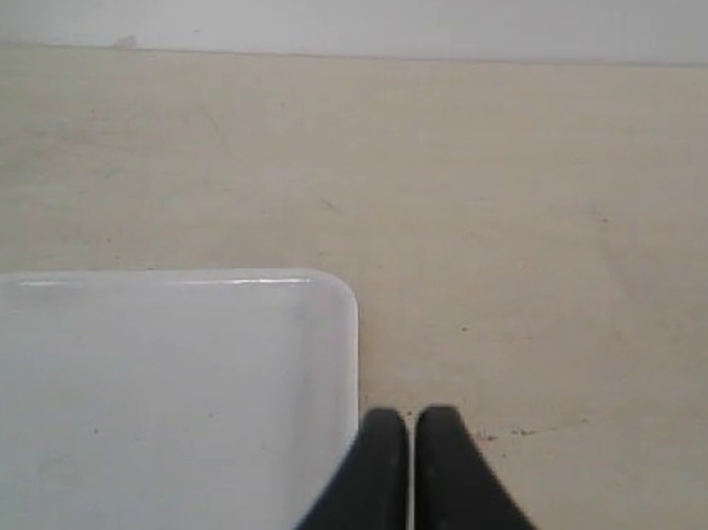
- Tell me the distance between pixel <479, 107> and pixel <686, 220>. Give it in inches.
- 7.1 inches
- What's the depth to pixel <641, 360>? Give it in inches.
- 15.0 inches
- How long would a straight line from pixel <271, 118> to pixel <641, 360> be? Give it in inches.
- 12.2 inches
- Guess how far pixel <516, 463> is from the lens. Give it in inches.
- 13.3 inches
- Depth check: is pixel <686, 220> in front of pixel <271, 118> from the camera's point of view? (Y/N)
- Y
